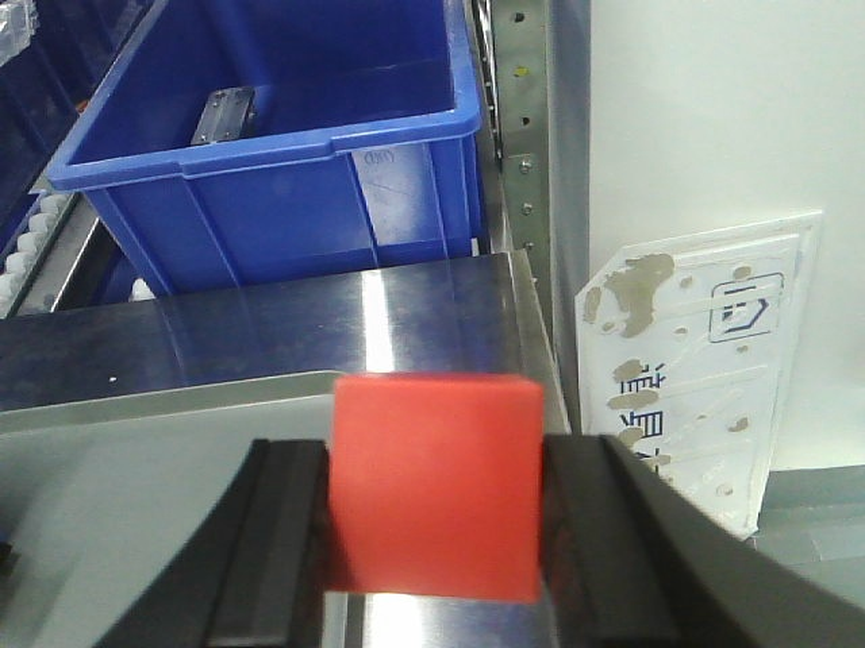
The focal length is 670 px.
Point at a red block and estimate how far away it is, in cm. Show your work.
Location: (434, 496)
Edges: (432, 594), (437, 374)
Apparent size = √((437 − 432)² + (594 − 374)²) = 220 px
Real size ≈ 3.6 cm
Depth = focal length × real size / apparent size = 670 × 3.6 / 220 = 11.0 cm
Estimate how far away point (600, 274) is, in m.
0.840
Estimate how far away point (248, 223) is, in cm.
57.2
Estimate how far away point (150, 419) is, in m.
0.477
